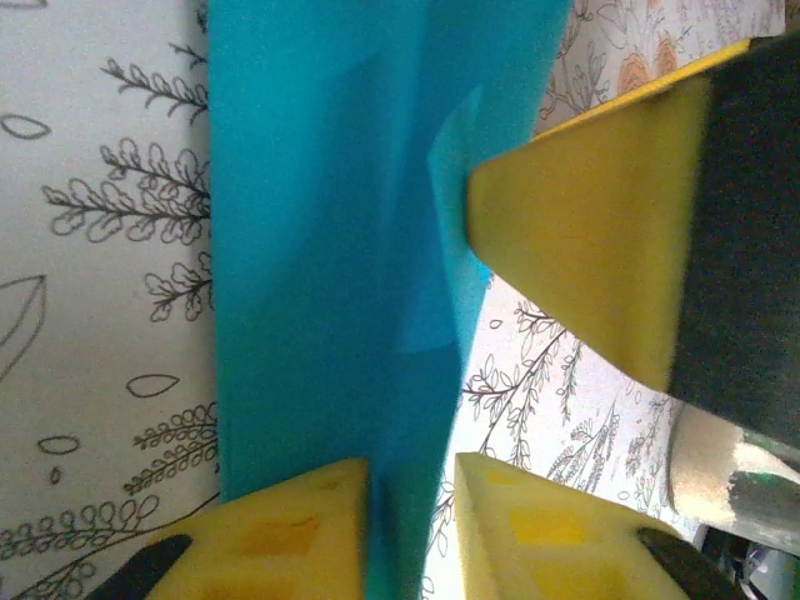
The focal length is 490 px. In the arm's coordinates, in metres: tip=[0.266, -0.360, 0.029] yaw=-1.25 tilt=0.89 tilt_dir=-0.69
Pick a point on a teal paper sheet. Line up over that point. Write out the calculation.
Teal paper sheet: at (356, 109)
Going straight down, the gripper lands at: (411, 478)
Offset right in the picture: about -0.009 m
Offset up in the picture: about 0.069 m
Picture right, in the arm's axes = (cos(yaw), sin(yaw)) = (cos(-1.25), sin(-1.25)) = (0.315, -0.949)
Picture up, in the arm's axes = (-sin(yaw), cos(yaw)) = (0.949, 0.315)
Move = offset right * picture right + offset up * picture up = -0.009 * (0.315, -0.949) + 0.069 * (0.949, 0.315) = (0.063, 0.030) m
Goal = tip + move = (0.266, -0.360) + (0.063, 0.030) = (0.329, -0.330) m
Length of the move = sqrt(0.063^2 + 0.030^2) = 0.070 m
Lined up before the move (within 0.02 m)? 0.070 >= 0.02, so no
